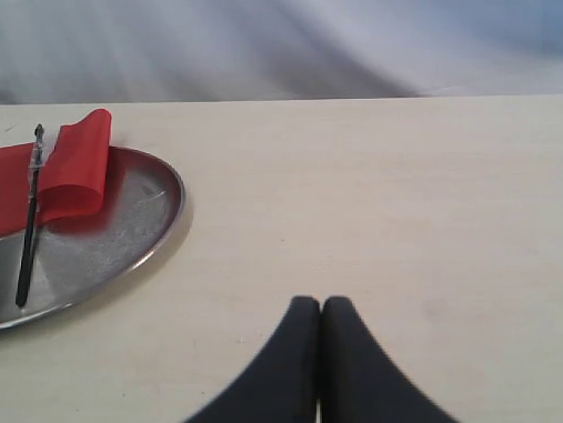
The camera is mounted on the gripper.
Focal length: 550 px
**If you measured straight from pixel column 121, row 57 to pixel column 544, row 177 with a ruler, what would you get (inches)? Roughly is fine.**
About 22 inches.

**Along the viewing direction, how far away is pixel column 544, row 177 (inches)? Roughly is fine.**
About 18 inches.

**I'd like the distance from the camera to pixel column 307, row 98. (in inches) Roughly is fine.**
About 31 inches.

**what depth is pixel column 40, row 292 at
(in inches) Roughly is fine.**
About 15 inches.

